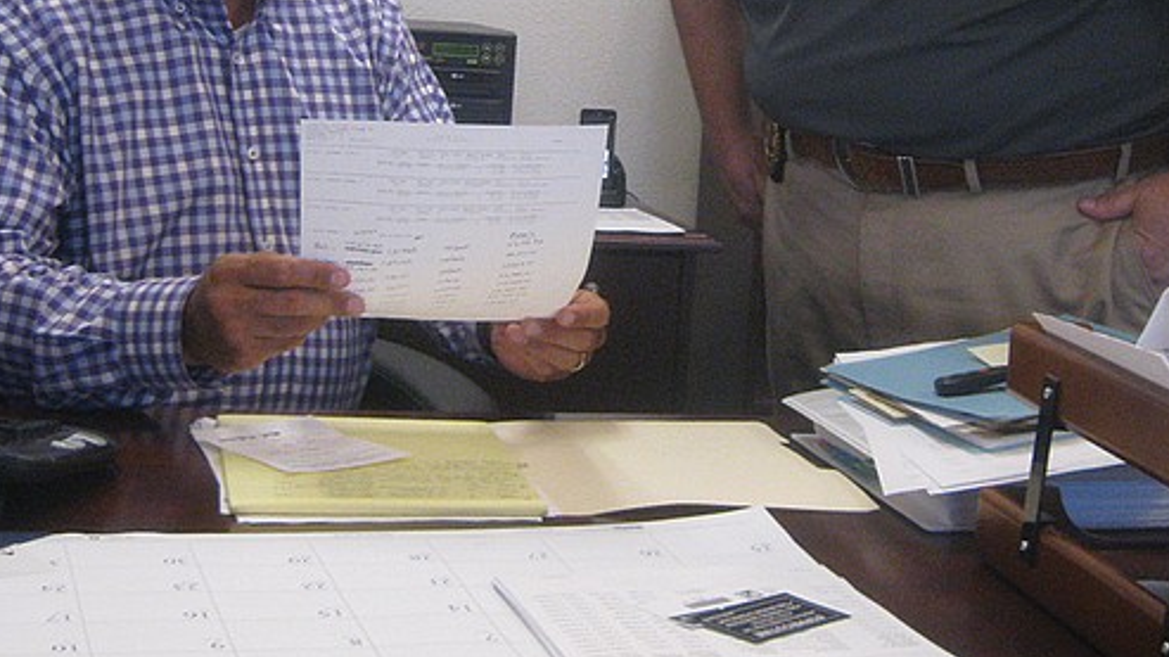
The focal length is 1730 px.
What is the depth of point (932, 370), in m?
1.30
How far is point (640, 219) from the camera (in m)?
2.40
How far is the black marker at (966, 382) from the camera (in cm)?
125.2
